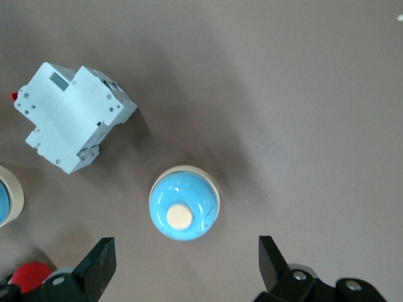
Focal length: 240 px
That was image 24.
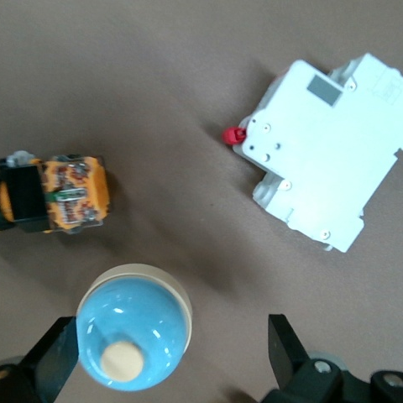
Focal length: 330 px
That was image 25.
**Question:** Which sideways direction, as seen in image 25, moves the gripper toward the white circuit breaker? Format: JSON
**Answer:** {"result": "right"}

